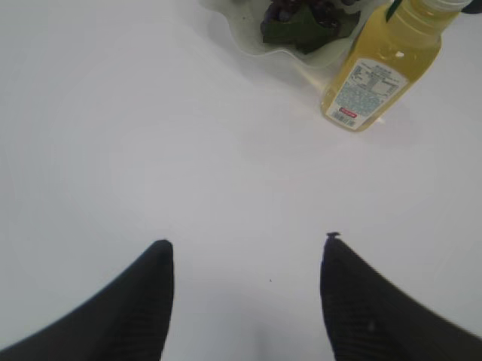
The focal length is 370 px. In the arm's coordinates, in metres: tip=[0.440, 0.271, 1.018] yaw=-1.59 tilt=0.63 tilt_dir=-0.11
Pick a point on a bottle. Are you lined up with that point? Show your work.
Bottle: pixel (397, 45)
Where the gripper would land if lowered straight down: (227, 266)
Offset right in the picture ≈ 0.117 m
Offset up in the picture ≈ 0.158 m
Picture right, in the arm's axes = (cos(yaw), sin(yaw)) = (cos(-1.59), sin(-1.59)) = (-0.019, -1.000)
Picture up, in the arm's axes = (-sin(yaw), cos(yaw)) = (1.000, -0.019)
Move = offset right * picture right + offset up * picture up = 0.117 * (-0.019, -1.000) + 0.158 * (1.000, -0.019) = (0.156, -0.120) m
New position = tip + move = (0.440, 0.271) + (0.156, -0.120) = (0.596, 0.151) m
Length of the move = sqrt(0.156^2 + (-0.120)^2) = 0.197 m
Lined up (within 0.02 m)? 0.197 >= 0.02, so no
